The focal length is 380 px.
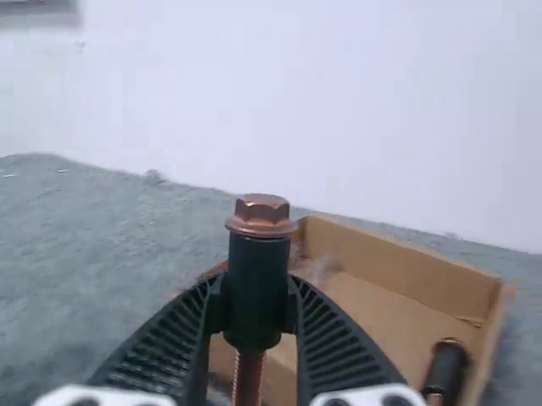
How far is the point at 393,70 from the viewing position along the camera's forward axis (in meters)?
0.444

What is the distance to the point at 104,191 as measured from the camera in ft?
1.806

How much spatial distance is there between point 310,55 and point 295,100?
57mm

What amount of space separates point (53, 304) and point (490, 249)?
1.543 feet

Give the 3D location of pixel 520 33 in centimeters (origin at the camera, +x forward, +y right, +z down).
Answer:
(39.1, 24.8, -17.5)

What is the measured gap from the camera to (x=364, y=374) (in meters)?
0.084

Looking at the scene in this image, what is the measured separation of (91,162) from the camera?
26.35 inches

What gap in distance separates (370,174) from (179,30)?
0.322 metres

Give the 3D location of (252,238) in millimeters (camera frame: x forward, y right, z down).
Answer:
(112, -8, 10)

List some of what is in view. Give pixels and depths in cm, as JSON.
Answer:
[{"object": "copper-coloured bolt", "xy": [261, 214], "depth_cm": 11.2}, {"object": "smooth black cylindrical sleeve", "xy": [254, 288], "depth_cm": 11.6}]

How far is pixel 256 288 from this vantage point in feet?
0.380

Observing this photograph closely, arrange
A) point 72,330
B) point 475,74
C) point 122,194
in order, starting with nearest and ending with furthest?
point 72,330, point 475,74, point 122,194

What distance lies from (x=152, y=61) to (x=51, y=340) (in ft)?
1.360

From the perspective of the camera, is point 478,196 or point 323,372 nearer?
point 323,372

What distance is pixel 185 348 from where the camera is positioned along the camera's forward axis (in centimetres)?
9.1

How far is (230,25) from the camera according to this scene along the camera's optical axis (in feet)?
1.606

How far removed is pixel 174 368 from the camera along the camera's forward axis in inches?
3.28

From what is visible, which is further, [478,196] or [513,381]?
[478,196]
